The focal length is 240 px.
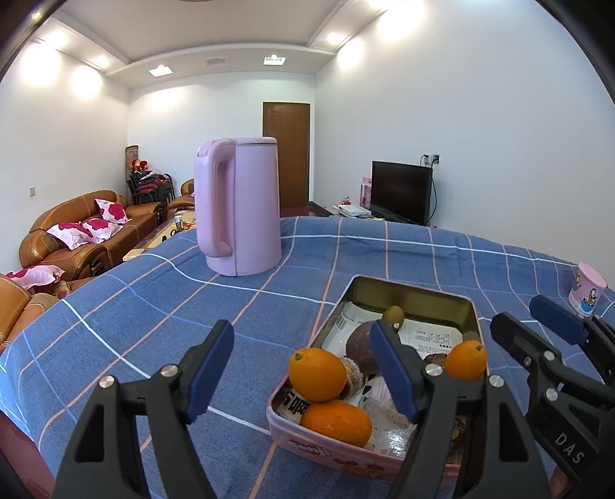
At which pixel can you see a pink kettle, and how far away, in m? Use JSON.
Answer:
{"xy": [238, 205], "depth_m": 0.324}

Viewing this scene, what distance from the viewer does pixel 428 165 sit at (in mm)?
1492

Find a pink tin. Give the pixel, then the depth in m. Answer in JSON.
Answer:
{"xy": [348, 459], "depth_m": 0.098}

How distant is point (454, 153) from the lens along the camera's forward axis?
1242mm

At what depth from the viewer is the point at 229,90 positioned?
3258 millimetres

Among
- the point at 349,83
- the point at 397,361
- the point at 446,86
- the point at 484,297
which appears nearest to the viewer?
the point at 397,361

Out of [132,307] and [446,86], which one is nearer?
[132,307]

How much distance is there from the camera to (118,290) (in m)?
0.26

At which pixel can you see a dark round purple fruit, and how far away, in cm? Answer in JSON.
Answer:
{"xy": [359, 347], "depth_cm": 18.0}

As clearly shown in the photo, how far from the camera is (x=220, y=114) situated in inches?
133.80

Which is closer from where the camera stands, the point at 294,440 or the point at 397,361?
the point at 397,361

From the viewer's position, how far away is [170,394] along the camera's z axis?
0.06 meters

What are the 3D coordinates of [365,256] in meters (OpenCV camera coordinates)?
(0.114, -0.011, 0.406)

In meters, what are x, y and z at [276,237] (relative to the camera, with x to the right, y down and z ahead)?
(-0.041, -0.043, 0.397)

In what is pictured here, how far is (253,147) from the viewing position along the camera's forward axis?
0.30 meters

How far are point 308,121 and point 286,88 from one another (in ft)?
2.68

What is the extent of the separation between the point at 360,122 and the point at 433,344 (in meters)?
2.85

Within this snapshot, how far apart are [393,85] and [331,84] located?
172.0 centimetres

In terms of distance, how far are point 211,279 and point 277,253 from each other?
0.12 m

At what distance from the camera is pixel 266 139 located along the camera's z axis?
31.3 cm

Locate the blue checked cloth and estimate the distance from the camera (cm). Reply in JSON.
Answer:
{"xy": [154, 307], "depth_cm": 26.3}
